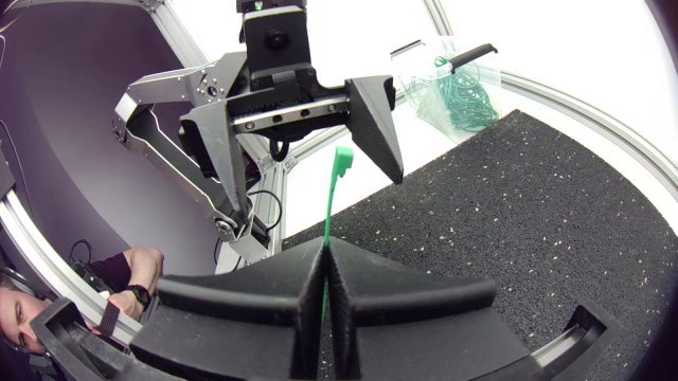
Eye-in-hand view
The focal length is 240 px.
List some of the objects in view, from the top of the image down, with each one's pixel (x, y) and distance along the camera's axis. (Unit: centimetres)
clear plastic bin: [460, 105]; 39.5 cm
green wire bundle: [468, 107]; 39.9 cm

